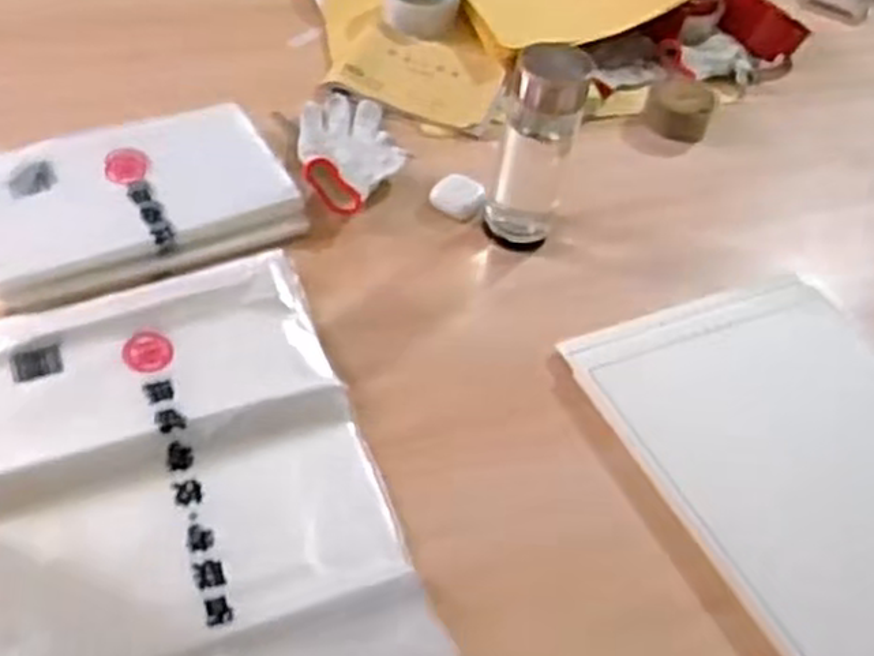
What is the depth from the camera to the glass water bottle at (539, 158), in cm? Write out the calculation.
Edges: (559, 43), (509, 246)
True size parallel to the image plane ≈ 19.2 cm
Apparent size = √((559 − 509)² + (246 − 43)²) = 209 px
Focal length ≈ 960 px
Depth = focal length × true size ÷ apparent size = 960 × 19.2 ÷ 209 = 88.2 cm
